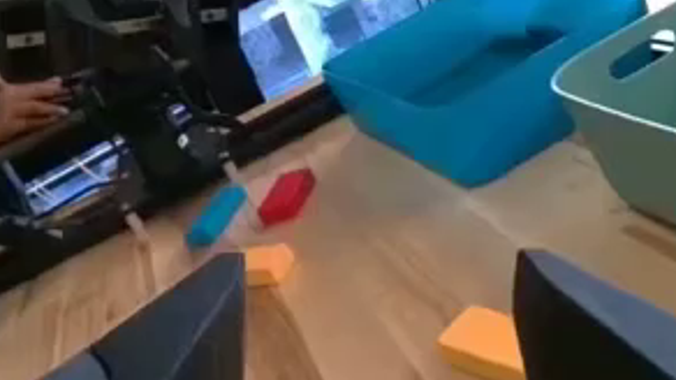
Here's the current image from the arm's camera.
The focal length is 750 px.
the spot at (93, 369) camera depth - 7.1 cm.
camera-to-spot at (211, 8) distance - 63.2 cm.
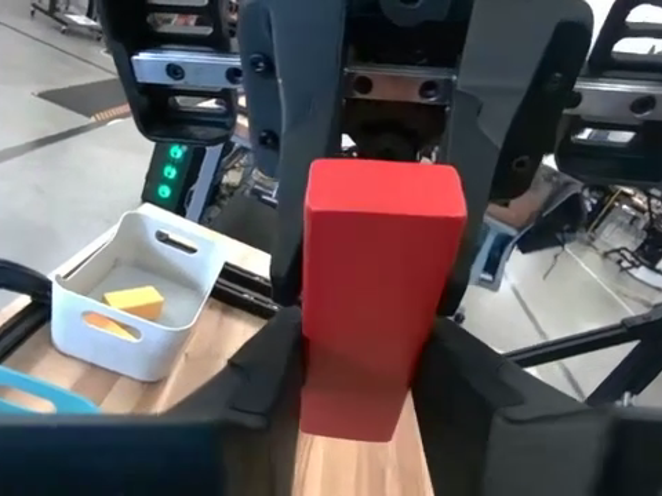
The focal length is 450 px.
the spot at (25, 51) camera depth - 365.0 cm.
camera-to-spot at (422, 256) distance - 7.7 cm.
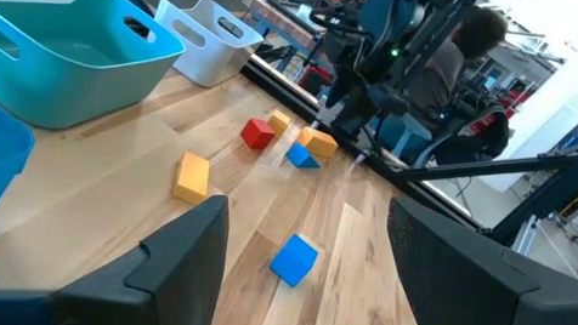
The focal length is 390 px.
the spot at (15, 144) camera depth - 23.1 cm.
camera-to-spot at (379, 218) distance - 59.9 cm.
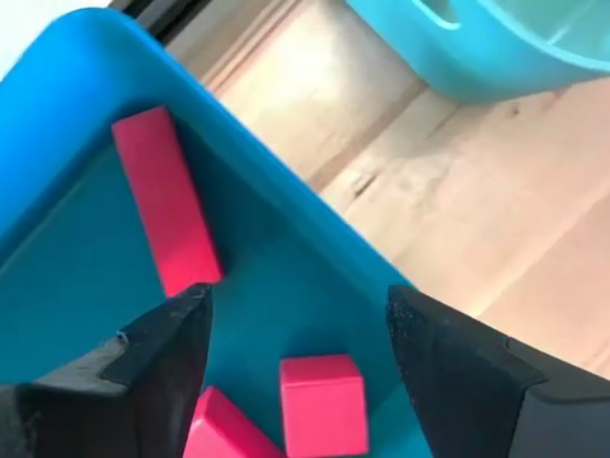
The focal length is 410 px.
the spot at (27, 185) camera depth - 15.3 cm.
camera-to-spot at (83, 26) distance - 11.5 cm.
